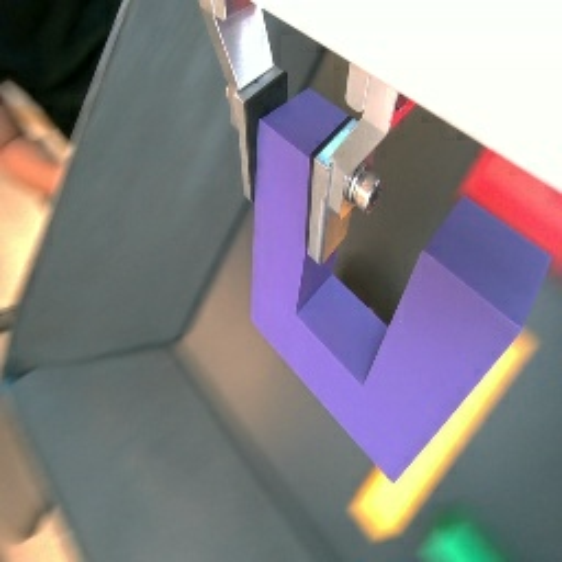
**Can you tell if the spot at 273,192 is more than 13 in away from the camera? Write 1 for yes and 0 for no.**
0

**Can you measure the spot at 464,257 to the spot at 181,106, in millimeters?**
261 mm

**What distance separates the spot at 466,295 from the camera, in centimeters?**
10.1 cm

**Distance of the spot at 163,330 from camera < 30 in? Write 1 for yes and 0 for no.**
1

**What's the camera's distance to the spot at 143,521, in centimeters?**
35.2 cm

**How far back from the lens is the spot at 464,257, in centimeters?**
10.6 cm

